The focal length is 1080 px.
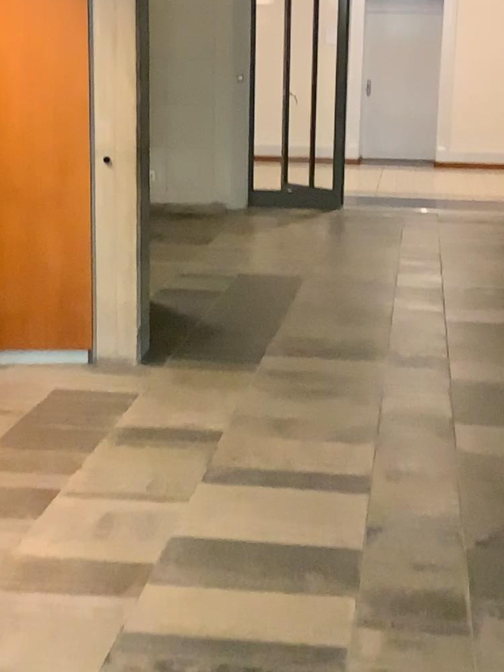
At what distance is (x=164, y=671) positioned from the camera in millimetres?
2743

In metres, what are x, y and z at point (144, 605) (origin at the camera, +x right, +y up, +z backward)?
(-0.29, -0.73, -3.05)

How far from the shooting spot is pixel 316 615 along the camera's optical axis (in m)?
3.00

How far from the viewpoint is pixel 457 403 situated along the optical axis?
183 inches

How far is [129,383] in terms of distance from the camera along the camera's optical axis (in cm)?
493

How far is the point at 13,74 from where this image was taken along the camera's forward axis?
4.83 m

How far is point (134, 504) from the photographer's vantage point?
3689 millimetres

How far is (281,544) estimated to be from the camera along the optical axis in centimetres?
340

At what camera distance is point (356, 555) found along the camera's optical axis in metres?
3.34

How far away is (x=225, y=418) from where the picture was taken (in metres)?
4.48
